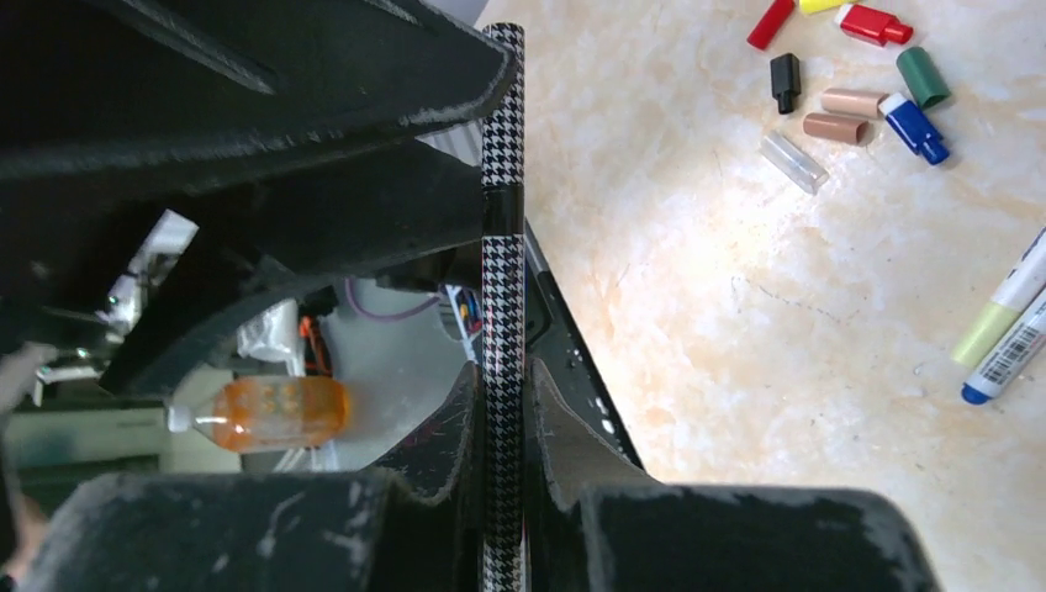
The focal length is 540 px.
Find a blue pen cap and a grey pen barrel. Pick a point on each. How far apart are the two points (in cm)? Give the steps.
Blue pen cap: at (905, 117), depth ~ 26.2 cm
Grey pen barrel: at (502, 126), depth ~ 10.8 cm
Offset in the image plane ~ 20.2 cm
Depth offset = 26.2 - 10.8 = 15.4 cm
Distance = sqrt(offset in the image plane**2 + depth offset**2) = sqrt(20.2**2 + 15.4**2) = 25.4 cm
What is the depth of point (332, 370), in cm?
78.0
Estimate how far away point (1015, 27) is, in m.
0.24
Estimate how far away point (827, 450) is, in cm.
28.8
